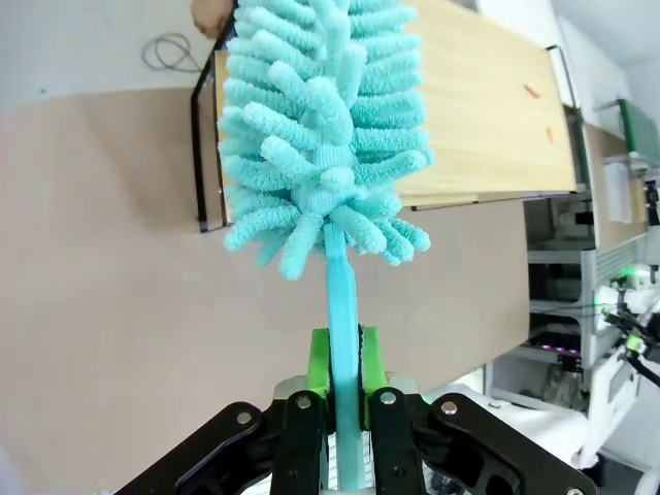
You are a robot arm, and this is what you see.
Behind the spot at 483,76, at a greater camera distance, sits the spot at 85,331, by 125 millimetres.
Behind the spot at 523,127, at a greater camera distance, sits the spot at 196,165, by 171 millimetres.
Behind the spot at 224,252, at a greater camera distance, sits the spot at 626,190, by 983 millimetres.
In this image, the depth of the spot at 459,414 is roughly 96 millimetres.
